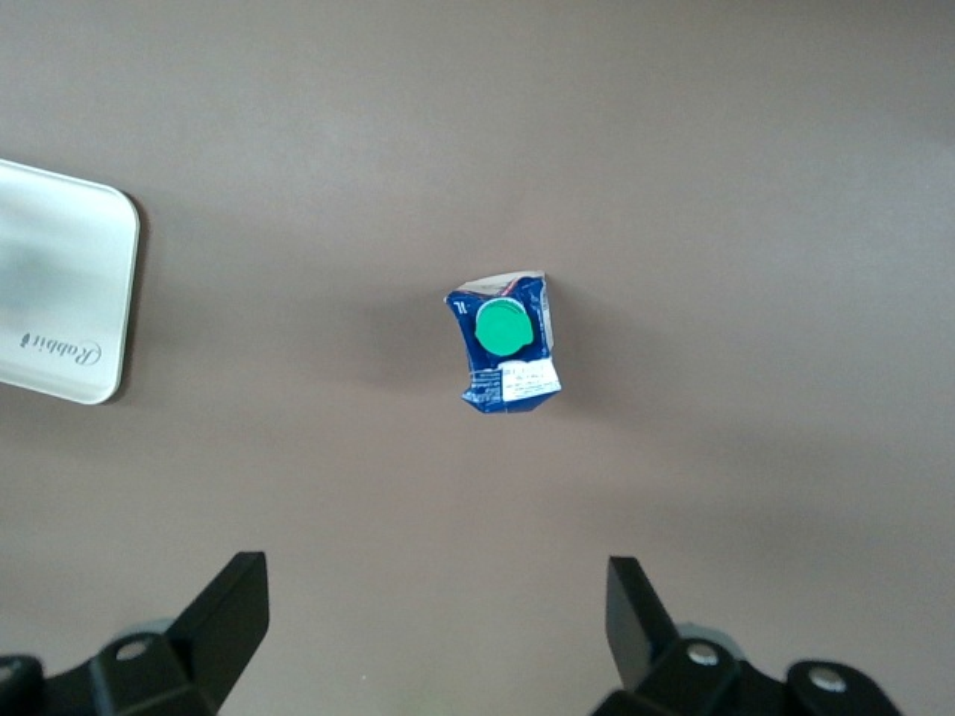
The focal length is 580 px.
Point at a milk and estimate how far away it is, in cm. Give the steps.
Pixel: (503, 343)
Opposite edges: (465, 349), (551, 337)
Size in the image = sqrt((551 - 465)^2 + (349 - 337)^2) = 87 px
Physical size ≈ 5.2 cm
Depth = focal length * physical size / size in the image = 580 * 5.2 / 87 = 34.7 cm
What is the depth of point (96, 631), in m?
0.647
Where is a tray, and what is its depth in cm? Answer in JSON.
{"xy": [61, 285], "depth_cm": 56.9}
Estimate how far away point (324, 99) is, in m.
0.522
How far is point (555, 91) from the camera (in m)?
0.501
